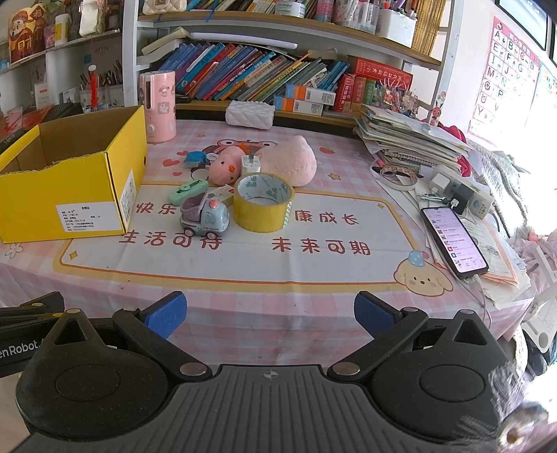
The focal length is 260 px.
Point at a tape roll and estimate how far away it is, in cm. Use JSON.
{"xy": [267, 209], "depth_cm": 31.5}
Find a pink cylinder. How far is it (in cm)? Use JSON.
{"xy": [155, 89], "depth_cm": 44.3}
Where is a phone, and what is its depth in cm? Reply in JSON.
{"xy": [455, 243], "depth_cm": 34.5}
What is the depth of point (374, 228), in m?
0.376
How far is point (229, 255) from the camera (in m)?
0.297
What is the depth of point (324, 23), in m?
0.510
